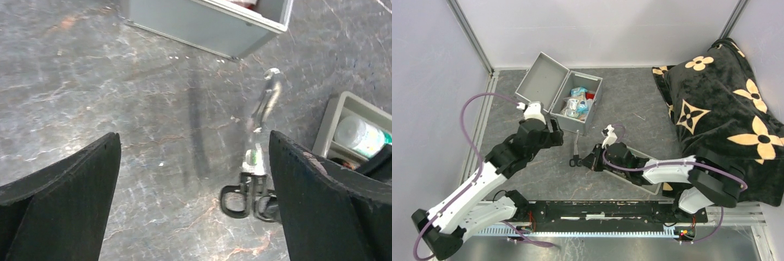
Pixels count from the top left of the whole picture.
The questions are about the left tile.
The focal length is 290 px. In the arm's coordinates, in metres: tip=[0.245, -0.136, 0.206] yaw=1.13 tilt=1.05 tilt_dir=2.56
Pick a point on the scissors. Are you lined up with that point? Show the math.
Scissors: pixel (257, 154)
Going straight down, the gripper lands at: (155, 143)
Error right in the picture ≈ 0.083 m
Error up in the picture ≈ -0.013 m
Picture right, in the arm's axes = (cos(yaw), sin(yaw)) = (cos(1.13), sin(1.13)) = (0.427, 0.904)
Picture up, in the arm's axes = (-sin(yaw), cos(yaw)) = (-0.904, 0.427)
Move = error right × picture right + error up × picture up = 0.083 × (0.427, 0.904) + (-0.013) × (-0.904, 0.427) = (0.047, 0.069) m
New position = tip + move = (0.245, -0.136) + (0.047, 0.069) = (0.292, -0.067) m
Distance to move = √(0.047² + 0.069²) = 0.083 m
Lined up (within 0.02 m)? 0.083 ≥ 0.02, so no
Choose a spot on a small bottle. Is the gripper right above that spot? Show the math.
Small bottle: pixel (362, 135)
Going straight down, the gripper lands at: (155, 143)
Error right in the picture ≈ 0.254 m
Error up in the picture ≈ 0.007 m
Picture right, in the arm's axes = (cos(yaw), sin(yaw)) = (cos(1.13), sin(1.13)) = (0.427, 0.904)
Picture up, in the arm's axes = (-sin(yaw), cos(yaw)) = (-0.904, 0.427)
Move = error right × picture right + error up × picture up = 0.254 × (0.427, 0.904) + 0.007 × (-0.904, 0.427) = (0.102, 0.233) m
New position = tip + move = (0.245, -0.136) + (0.102, 0.233) = (0.347, 0.097) m
Distance to move = √(0.102² + 0.233²) = 0.254 m
Lined up (within 0.02 m)? 0.254 ≥ 0.02, so no
